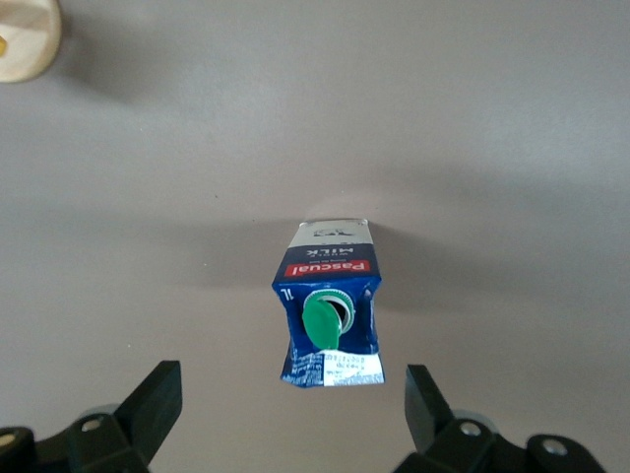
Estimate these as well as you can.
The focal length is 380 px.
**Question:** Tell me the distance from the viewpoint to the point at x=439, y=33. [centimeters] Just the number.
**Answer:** 37.5

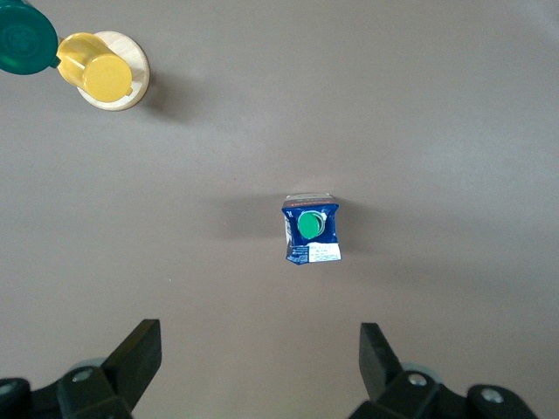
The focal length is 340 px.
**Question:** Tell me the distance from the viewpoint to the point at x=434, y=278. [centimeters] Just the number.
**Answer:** 61.8

